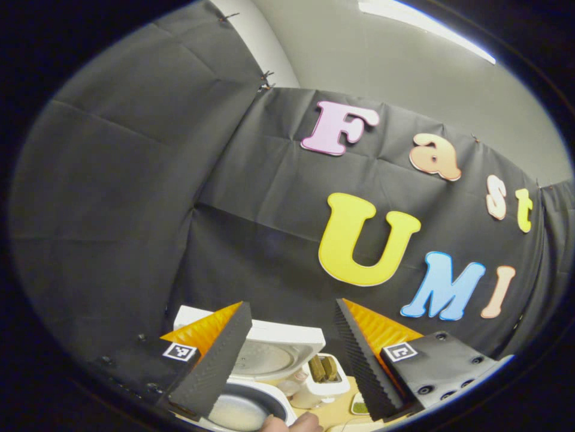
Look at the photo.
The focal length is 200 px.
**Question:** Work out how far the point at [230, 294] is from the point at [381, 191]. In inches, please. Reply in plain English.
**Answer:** Measured in 3D, the distance from the point at [230, 294] to the point at [381, 191] is 30.3 in.

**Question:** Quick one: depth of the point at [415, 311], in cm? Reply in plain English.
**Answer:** The point at [415, 311] appears at a camera distance of 53.3 cm.

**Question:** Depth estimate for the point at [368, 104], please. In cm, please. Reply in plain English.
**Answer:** The z-distance from the camera to the point at [368, 104] is 80.1 cm.

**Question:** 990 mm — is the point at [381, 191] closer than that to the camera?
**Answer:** yes

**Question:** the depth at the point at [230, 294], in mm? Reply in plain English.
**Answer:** The range from the camera to the point at [230, 294] is 703 mm.

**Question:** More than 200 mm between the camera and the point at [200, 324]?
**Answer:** no

